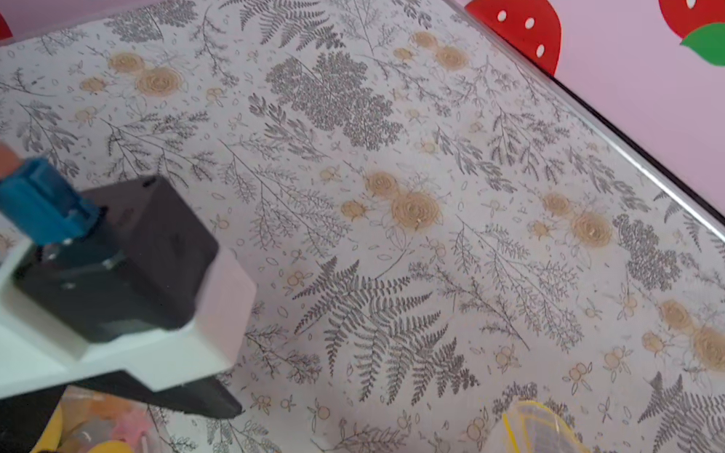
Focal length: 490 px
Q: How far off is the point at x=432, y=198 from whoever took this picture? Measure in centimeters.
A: Estimated at 46.6 centimeters.
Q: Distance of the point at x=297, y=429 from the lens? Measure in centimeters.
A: Roughly 34.5 centimeters.
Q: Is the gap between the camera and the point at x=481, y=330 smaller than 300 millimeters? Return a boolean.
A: False
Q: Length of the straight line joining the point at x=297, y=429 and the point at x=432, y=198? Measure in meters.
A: Straight line: 0.227 meters.
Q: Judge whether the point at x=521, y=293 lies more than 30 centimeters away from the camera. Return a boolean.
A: True
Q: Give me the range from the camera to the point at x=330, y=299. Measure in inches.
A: 15.9 inches.
